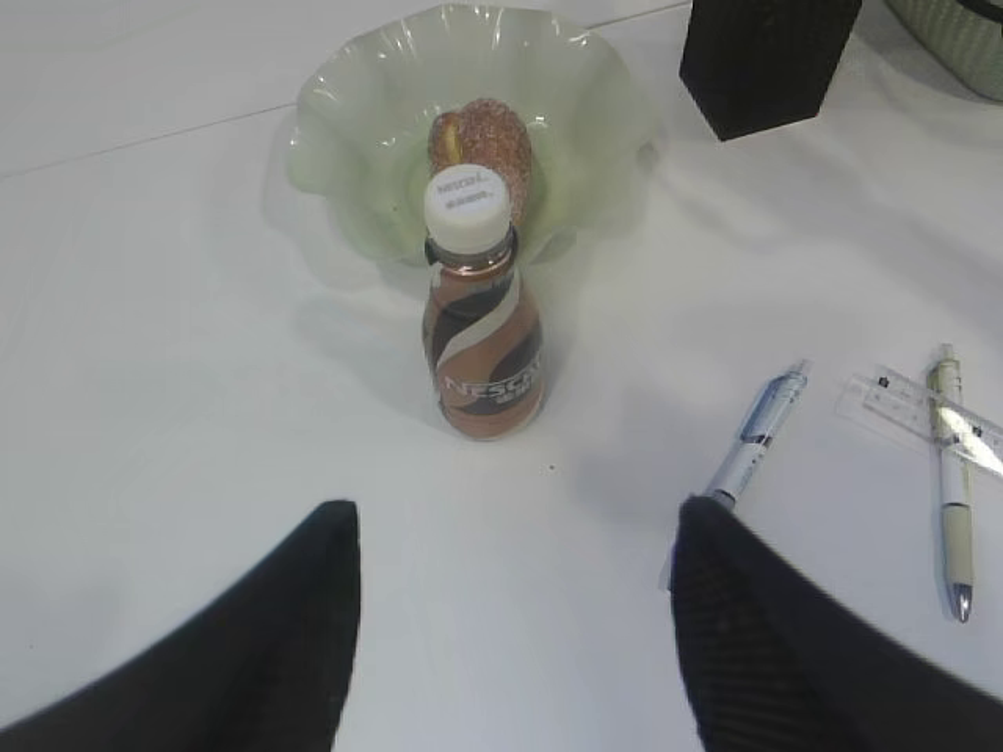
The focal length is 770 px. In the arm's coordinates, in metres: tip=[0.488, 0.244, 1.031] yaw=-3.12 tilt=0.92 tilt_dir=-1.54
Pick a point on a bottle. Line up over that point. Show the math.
Bottle: at (481, 332)
Spot straight below the gripper: (518, 728)
Gap right in the image ≈ -0.015 m
Gap up in the image ≈ 0.140 m
Image right, in the arm's axes = (cos(yaw), sin(yaw)) = (cos(-3.12), sin(-3.12)) = (-1.000, -0.022)
Image up, in the arm's axes = (-sin(yaw), cos(yaw)) = (0.022, -1.000)
Move = gap right * image right + gap up * image up = -0.015 * (-1.000, -0.022) + 0.140 * (0.022, -1.000) = (0.018, -0.140) m
Goal = tip + move = (0.488, 0.244) + (0.018, -0.140) = (0.506, 0.104) m
Length of the move = sqrt(0.018^2 + (-0.140)^2) = 0.141 m
Lined up to begin with (within 0.02 m)? 0.141 >= 0.02, so no
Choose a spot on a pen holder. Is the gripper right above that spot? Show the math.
Pen holder: at (760, 58)
Spot straight below the gripper: (518, 728)
Gap right in the image ≈ 0.145 m
Gap up in the image ≈ 0.351 m
Image right, in the arm's axes = (cos(yaw), sin(yaw)) = (cos(-3.12), sin(-3.12)) = (-1.000, -0.022)
Image up, in the arm's axes = (-sin(yaw), cos(yaw)) = (0.022, -1.000)
Move = gap right * image right + gap up * image up = 0.145 * (-1.000, -0.022) + 0.351 * (0.022, -1.000) = (-0.137, -0.354) m
Goal = tip + move = (0.488, 0.244) + (-0.137, -0.354) = (0.351, -0.110) m
Length of the move = sqrt((-0.137)^2 + (-0.354)^2) = 0.380 m
Lined up (within 0.02 m)? 0.380 >= 0.02, so no
